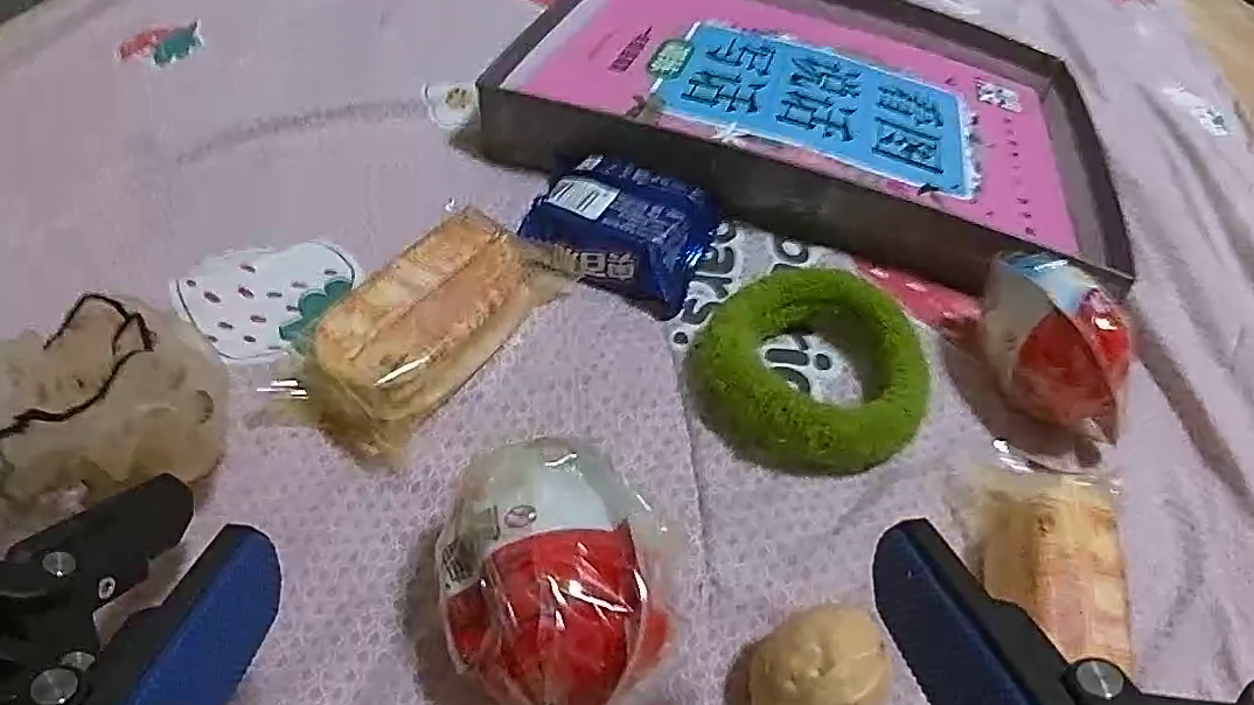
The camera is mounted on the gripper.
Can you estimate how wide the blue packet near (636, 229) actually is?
About 0.060 m

